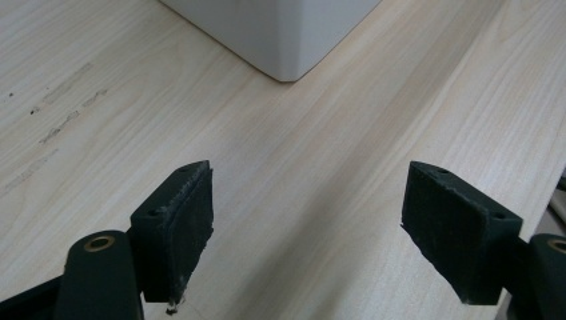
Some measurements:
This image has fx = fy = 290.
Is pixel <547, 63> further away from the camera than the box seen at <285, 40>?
yes
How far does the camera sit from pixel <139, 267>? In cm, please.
I'd estimate 6.8 cm.
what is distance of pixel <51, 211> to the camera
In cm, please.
Somewhere near 16.7 cm.
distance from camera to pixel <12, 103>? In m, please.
That's 0.194 m.
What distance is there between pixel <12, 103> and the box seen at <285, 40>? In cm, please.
About 18.9 cm apart.
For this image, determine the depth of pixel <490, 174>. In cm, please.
17.2 cm or so.
